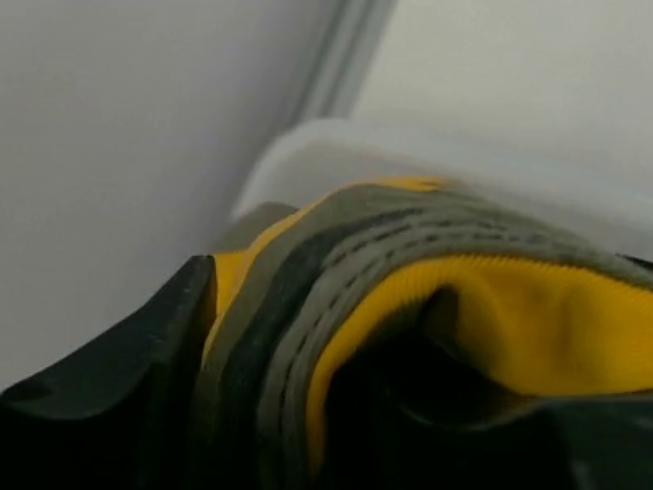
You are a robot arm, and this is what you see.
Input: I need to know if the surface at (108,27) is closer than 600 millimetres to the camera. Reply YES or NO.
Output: YES
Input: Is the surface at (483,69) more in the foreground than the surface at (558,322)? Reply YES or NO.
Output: NO
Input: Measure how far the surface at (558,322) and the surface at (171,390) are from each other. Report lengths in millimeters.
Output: Best guess: 61 millimetres.
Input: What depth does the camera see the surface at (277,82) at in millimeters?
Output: 488 millimetres or so.
